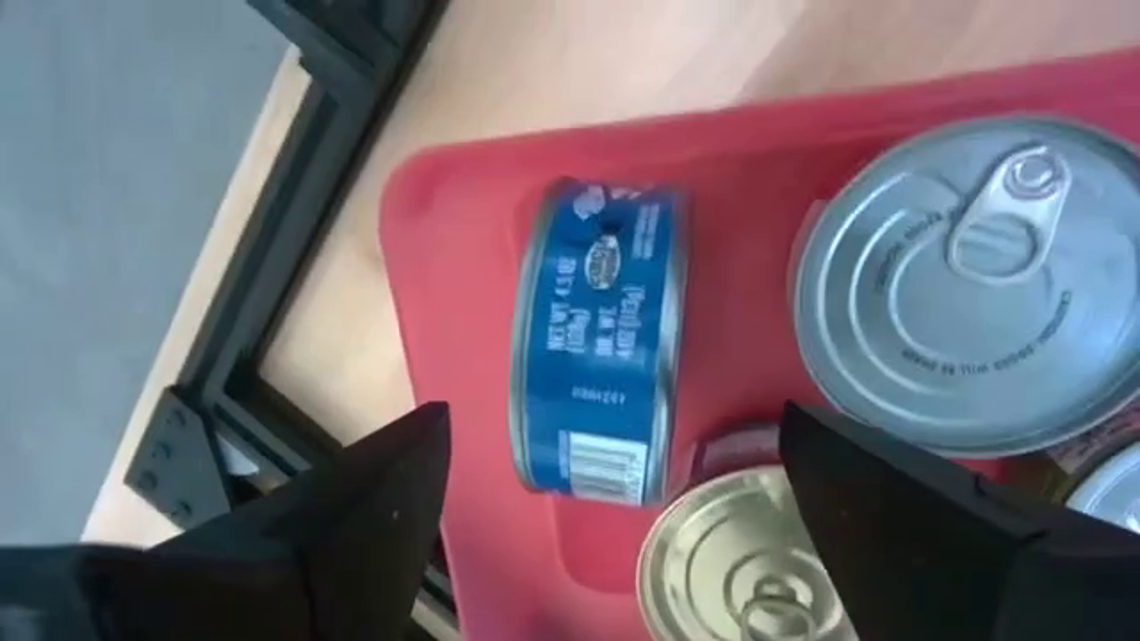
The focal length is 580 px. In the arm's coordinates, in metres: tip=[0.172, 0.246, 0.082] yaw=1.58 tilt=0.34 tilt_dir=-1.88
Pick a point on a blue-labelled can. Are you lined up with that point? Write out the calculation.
Blue-labelled can: pixel (597, 339)
Spot straight below the gripper: (645, 398)
Offset right in the picture ≈ -0.011 m
Offset up in the picture ≈ 0.012 m
Picture right, in the arm's axes = (cos(yaw), sin(yaw)) = (cos(1.58), sin(1.58)) = (-0.009, 1.000)
Picture up, in the arm's axes = (-sin(yaw), cos(yaw)) = (-1.000, -0.009)
Move = offset right × picture right + offset up × picture up = -0.011 × (-0.009, 1.000) + 0.012 × (-1.000, -0.009) = (-0.012, -0.011) m
Goal = tip + move = (0.172, 0.246) + (-0.012, -0.011) = (0.160, 0.235) m
Length of the move = √((-0.012)² + (-0.011)²) = 0.016 m
Lined up (within 0.02 m)? 0.016 < 0.02, so yes
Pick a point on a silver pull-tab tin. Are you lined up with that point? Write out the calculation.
Silver pull-tab tin: pixel (964, 283)
Spot straight below the gripper: (645, 398)
Offset right in the picture ≈ 0.072 m
Offset up in the picture ≈ 0.019 m
Picture right, in the arm's axes = (cos(yaw), sin(yaw)) = (cos(1.58), sin(1.58)) = (-0.009, 1.000)
Picture up, in the arm's axes = (-sin(yaw), cos(yaw)) = (-1.000, -0.009)
Move = offset right × picture right + offset up × picture up = 0.072 × (-0.009, 1.000) + 0.019 × (-1.000, -0.009) = (-0.020, 0.072) m
Goal = tip + move = (0.172, 0.246) + (-0.020, 0.072) = (0.152, 0.318) m
Length of the move = √((-0.020)² + 0.072²) = 0.075 m
Lined up (within 0.02 m)? 0.075 ≥ 0.02, so no
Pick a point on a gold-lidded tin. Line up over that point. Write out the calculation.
Gold-lidded tin: pixel (757, 552)
Spot straight below the gripper: (645, 398)
Offset right in the picture ≈ 0.026 m
Offset up in the picture ≈ -0.061 m
Picture right, in the arm's axes = (cos(yaw), sin(yaw)) = (cos(1.58), sin(1.58)) = (-0.009, 1.000)
Picture up, in the arm's axes = (-sin(yaw), cos(yaw)) = (-1.000, -0.009)
Move = offset right × picture right + offset up × picture up = 0.026 × (-0.009, 1.000) + (-0.061) × (-1.000, -0.009) = (0.061, 0.027) m
Goal = tip + move = (0.172, 0.246) + (0.061, 0.027) = (0.233, 0.273) m
Length of the move = √(0.061² + 0.027²) = 0.067 m
Lined up already (within 0.02 m)? 0.067 ≥ 0.02, so no
